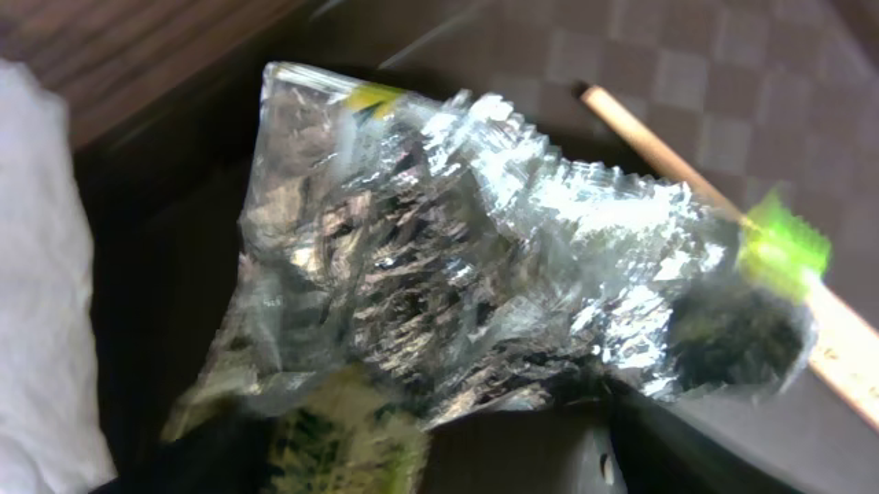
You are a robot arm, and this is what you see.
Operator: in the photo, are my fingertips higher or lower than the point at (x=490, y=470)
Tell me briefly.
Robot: The fingertips are higher in the photo.
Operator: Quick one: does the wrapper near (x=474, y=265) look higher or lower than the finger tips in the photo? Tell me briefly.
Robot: In the photo, the wrapper near (x=474, y=265) appears higher than the finger tips.
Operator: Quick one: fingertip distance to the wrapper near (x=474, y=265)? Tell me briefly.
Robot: Straight-line range from the fingertips to the wrapper near (x=474, y=265): 3.3 cm.
